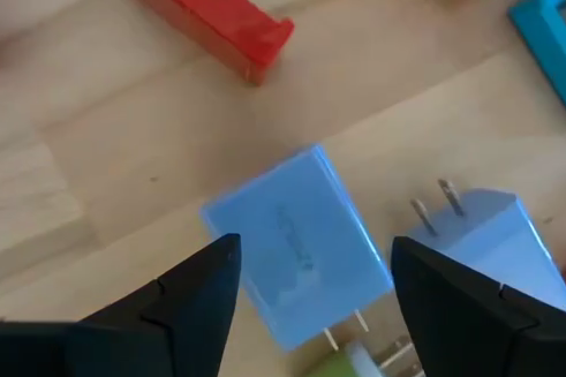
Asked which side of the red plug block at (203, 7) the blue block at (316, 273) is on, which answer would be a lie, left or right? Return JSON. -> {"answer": "left"}
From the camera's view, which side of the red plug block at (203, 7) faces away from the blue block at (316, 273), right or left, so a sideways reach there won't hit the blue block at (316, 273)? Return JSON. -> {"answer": "left"}
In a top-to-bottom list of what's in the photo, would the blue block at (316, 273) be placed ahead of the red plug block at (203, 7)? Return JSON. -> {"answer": "no"}
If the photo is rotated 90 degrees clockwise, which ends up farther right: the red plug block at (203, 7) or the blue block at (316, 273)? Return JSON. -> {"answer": "the red plug block"}
